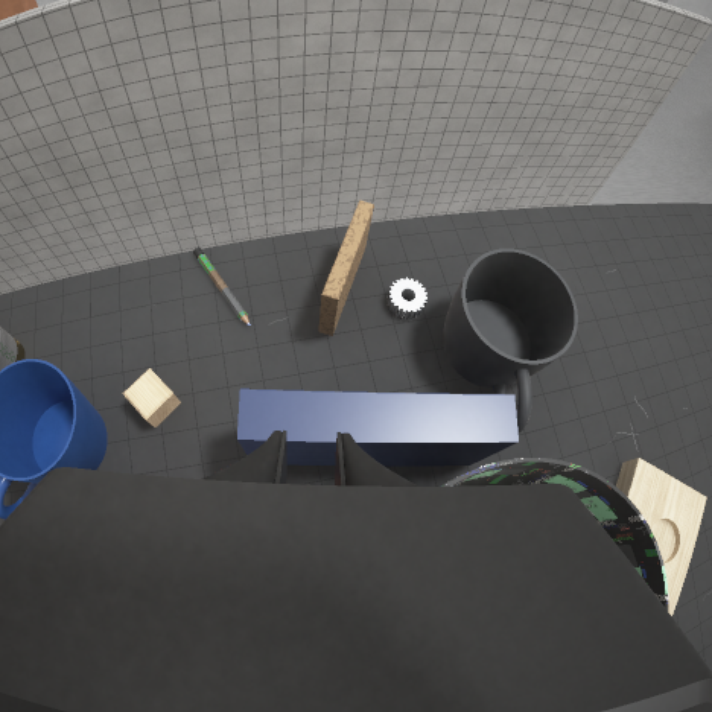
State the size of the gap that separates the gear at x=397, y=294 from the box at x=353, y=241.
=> Approximately 0.031 meters
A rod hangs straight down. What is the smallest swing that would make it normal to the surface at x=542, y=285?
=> Approximately 88°
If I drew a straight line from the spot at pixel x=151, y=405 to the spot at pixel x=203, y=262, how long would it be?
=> Approximately 0.136 meters
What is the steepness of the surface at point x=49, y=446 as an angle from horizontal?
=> Approximately 0°
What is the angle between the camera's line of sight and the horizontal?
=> Approximately 68°
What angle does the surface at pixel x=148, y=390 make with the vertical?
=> Approximately 90°
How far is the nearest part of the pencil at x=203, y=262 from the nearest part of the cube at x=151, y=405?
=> Approximately 0.080 meters
